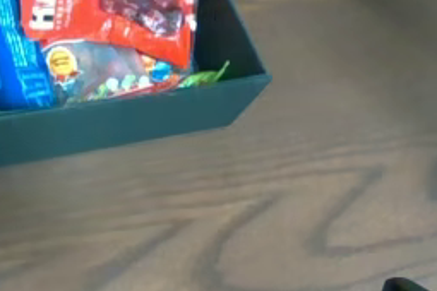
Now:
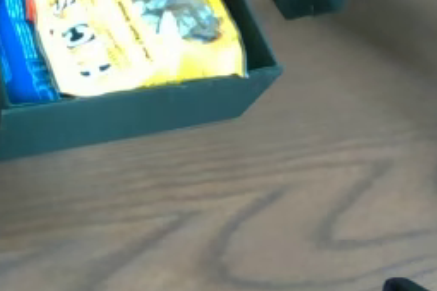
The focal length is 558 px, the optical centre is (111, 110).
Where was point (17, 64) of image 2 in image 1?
[7, 72]
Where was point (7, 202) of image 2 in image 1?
[1, 212]
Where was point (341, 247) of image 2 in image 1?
[335, 254]
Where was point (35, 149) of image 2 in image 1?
[28, 158]
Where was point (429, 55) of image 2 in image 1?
[421, 62]
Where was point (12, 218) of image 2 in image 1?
[6, 227]
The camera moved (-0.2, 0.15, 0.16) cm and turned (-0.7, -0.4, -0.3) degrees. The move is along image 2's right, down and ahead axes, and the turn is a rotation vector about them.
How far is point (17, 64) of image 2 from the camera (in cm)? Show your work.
In image 1: (7, 72)
Lens distortion: small
Without the rotation = (7, 72) rotated by (0.7, 0.4, 0.3) degrees = (11, 65)
Shift in x = 11 - 17 = -6 px, too small to triangulate
Estimated depth ≈ 38.3 cm
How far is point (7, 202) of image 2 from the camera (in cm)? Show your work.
In image 1: (1, 212)
Lens distortion: small
Without the rotation = (1, 212) rotated by (0.7, 0.4, 0.3) degrees = (5, 204)
Shift in x = 5 - 7 = -2 px, too small to triangulate
Estimated depth ≈ 38.2 cm
